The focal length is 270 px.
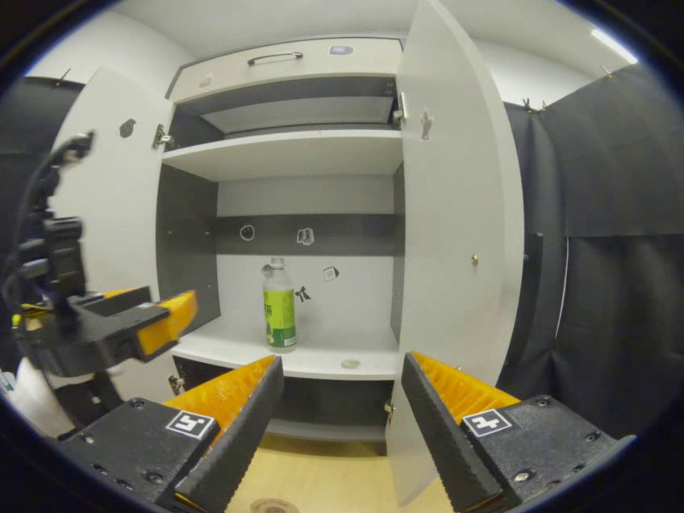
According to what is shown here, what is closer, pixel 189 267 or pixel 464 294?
pixel 464 294

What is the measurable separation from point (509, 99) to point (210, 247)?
4.585 ft

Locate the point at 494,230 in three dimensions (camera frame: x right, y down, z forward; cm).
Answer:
(9.6, -1.9, 14.3)

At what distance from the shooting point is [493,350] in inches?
5.32

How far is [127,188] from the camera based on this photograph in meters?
0.312

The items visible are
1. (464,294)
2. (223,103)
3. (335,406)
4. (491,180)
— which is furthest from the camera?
(335,406)

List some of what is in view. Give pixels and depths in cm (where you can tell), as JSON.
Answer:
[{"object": "round coaster", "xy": [272, 510]}, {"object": "bottle", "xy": [280, 308], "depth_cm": 48.6}]

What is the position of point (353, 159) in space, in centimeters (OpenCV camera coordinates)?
(2.5, -22.5, 49.5)

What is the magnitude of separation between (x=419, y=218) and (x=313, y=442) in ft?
2.213

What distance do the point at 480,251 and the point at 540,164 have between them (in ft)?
3.583

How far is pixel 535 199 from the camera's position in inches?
32.32

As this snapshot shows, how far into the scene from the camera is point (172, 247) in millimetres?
469

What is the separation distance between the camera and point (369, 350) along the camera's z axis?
0.520m

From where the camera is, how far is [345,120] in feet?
1.956

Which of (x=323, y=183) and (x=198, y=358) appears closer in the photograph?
(x=198, y=358)

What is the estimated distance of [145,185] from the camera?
0.359 m

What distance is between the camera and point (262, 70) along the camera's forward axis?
35.1 cm

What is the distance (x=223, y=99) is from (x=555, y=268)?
51.99 inches
